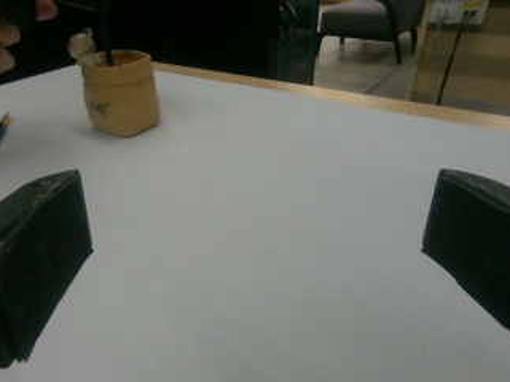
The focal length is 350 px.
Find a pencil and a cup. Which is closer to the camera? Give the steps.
Pencil: pixel (0, 128), depth ≈ 41.0 cm
Cup: pixel (121, 93), depth ≈ 35.5 cm
Comparison: 35.5 < 41.0
Answer: cup
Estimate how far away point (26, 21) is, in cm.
31.5
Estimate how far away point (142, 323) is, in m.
0.185
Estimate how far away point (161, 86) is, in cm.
53.3
